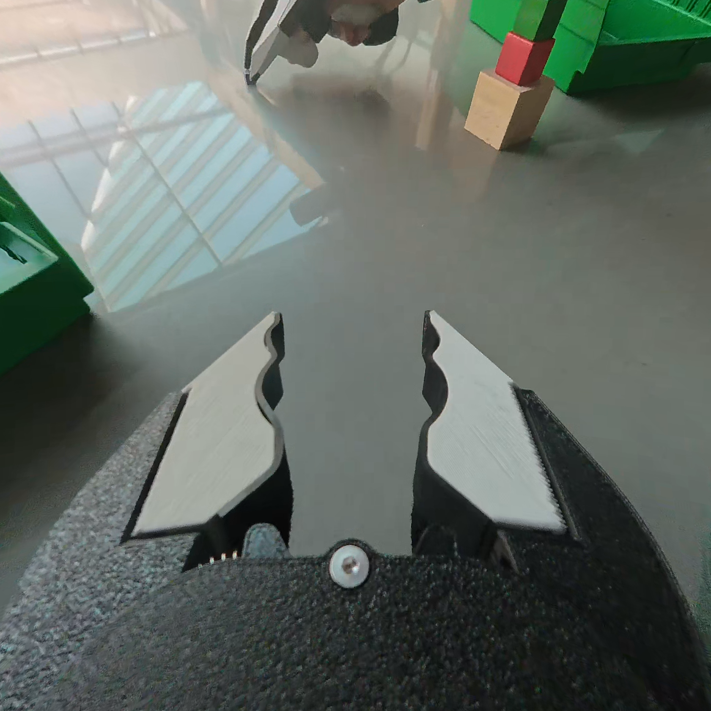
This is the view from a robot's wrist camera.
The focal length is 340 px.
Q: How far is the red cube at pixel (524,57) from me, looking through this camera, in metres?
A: 0.286 metres.
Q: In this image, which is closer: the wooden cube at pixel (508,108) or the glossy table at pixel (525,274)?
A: The glossy table.
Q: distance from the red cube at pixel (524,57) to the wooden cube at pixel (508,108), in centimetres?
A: 3.6 centimetres.
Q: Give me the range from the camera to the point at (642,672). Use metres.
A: 0.045 metres.
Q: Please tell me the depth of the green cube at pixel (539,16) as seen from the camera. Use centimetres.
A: 26.7 centimetres.
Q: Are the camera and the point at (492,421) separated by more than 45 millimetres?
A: Yes.
